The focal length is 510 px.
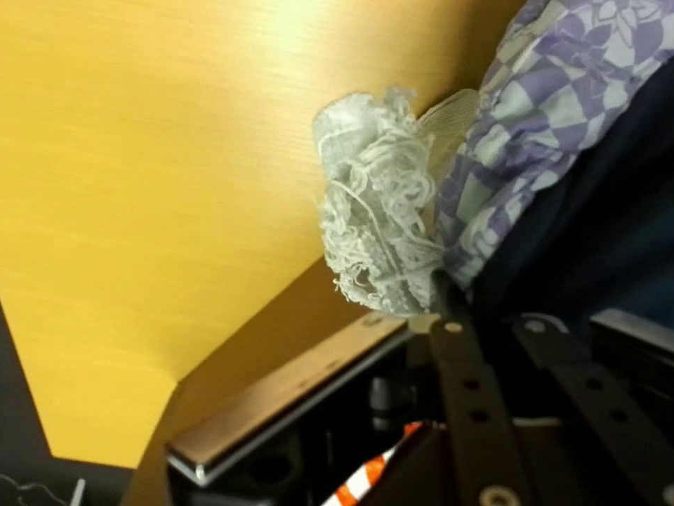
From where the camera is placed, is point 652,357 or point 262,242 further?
point 262,242

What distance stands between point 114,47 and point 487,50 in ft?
1.148

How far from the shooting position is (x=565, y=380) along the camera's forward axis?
0.096 m

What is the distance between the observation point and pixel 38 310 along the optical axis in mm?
730

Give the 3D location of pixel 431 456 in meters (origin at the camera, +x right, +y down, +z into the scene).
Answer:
(0.016, 0.035, 0.087)

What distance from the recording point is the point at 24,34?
0.517 metres

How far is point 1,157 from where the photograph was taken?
1.968 ft

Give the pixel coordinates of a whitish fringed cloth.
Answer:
(380, 204)

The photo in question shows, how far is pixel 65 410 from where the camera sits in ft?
2.799

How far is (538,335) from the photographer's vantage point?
0.393 ft

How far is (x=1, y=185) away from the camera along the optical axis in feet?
2.036

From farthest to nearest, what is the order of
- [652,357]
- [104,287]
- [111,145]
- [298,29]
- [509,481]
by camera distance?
[104,287], [111,145], [298,29], [652,357], [509,481]

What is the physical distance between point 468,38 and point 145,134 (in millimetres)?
339

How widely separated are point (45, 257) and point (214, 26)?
0.378 m

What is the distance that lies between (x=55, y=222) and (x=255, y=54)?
329 millimetres

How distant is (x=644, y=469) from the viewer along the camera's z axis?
71 mm

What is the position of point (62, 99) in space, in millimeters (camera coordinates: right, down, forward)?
(-275, -155, 549)

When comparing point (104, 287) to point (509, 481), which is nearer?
point (509, 481)
